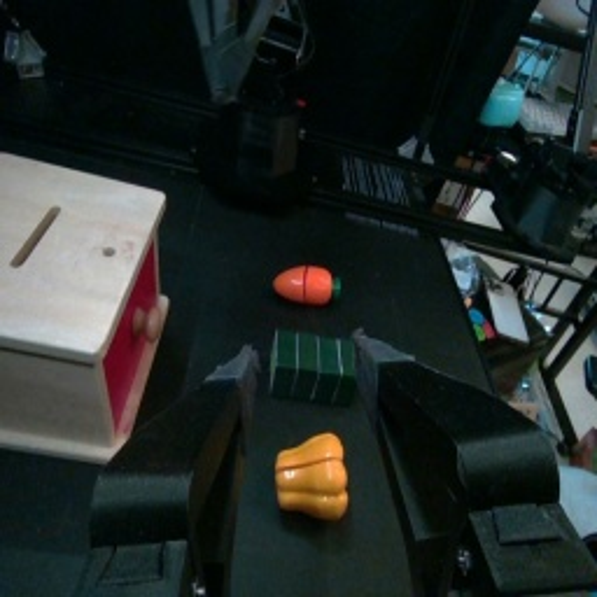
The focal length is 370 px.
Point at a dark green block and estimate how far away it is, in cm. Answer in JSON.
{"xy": [311, 364], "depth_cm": 33.9}
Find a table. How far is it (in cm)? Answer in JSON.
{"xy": [211, 234], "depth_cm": 47.2}
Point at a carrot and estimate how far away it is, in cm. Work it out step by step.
Location: (306, 285)
Endpoints: (274, 285), (339, 285)
Size in the image = 339 - 274 = 65 px
Physical size ~ 7.8 cm
Distance from the camera = focal length * physical size / size in the image = 370 * 7.8 / 65 = 44.4 cm
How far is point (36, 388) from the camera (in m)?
0.246
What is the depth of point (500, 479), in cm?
7.2
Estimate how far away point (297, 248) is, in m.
0.493
